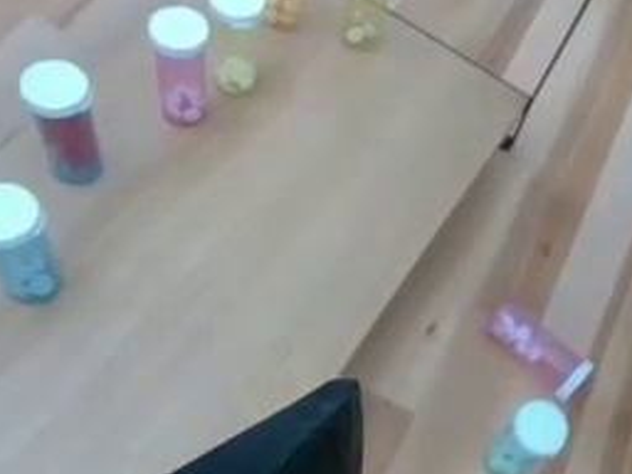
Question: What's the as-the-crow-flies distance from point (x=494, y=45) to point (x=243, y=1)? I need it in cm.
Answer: 22.4

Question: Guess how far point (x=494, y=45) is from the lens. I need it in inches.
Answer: 22.2

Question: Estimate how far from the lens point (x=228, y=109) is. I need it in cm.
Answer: 45.5

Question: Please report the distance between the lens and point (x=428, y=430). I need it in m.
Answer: 0.420

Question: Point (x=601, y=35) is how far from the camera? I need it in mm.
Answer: 583

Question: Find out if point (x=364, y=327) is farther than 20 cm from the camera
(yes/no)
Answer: Yes

